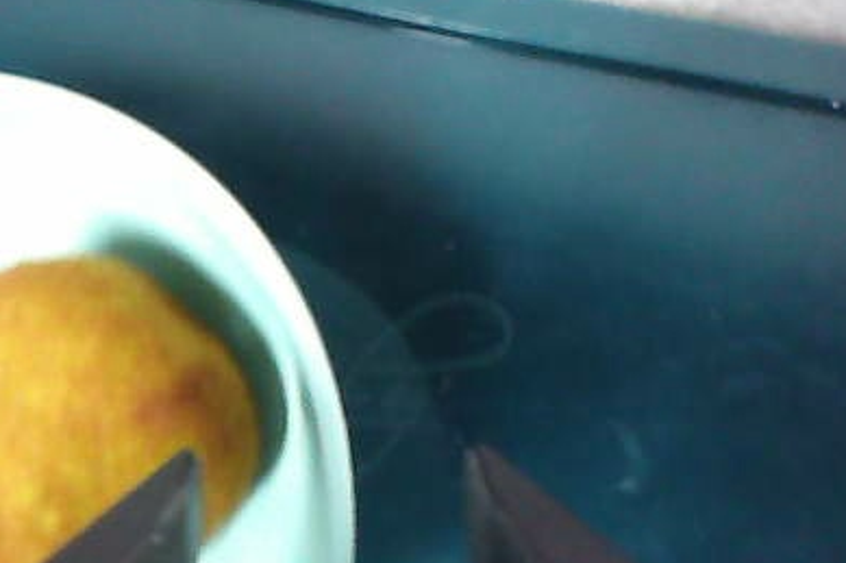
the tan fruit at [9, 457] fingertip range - 0.046 m.
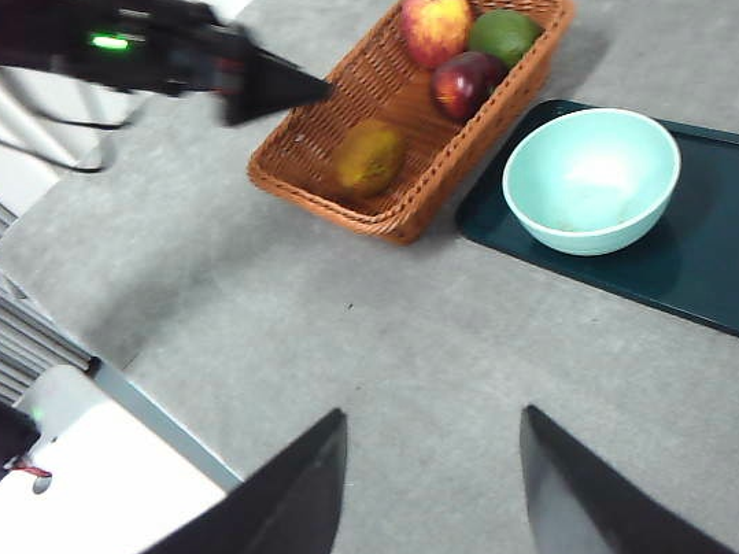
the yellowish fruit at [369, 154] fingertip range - 0.428 m.
